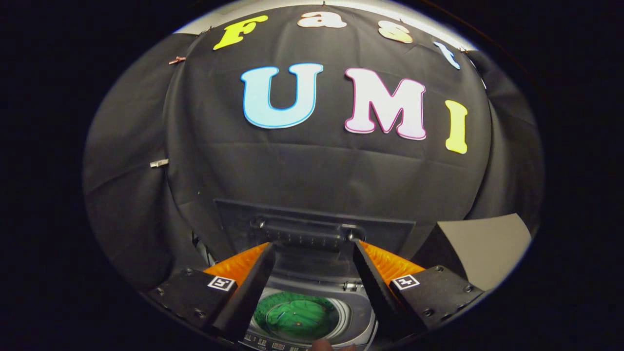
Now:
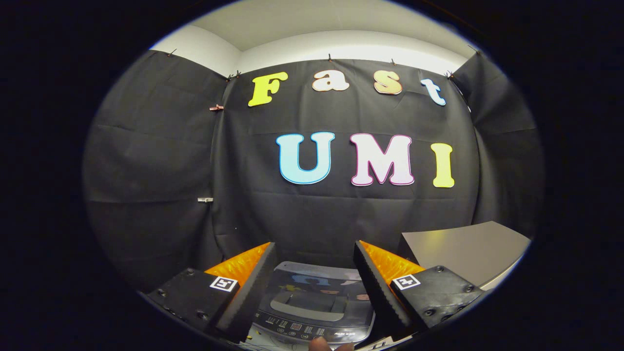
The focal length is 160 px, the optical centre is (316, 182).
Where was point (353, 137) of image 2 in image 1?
[349, 71]
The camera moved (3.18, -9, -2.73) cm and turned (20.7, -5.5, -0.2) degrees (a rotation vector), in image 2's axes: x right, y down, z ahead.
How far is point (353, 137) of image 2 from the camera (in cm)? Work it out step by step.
In image 1: (349, 71)
Lens distortion: too large to triangulate
Depth ≈ 61.9 cm
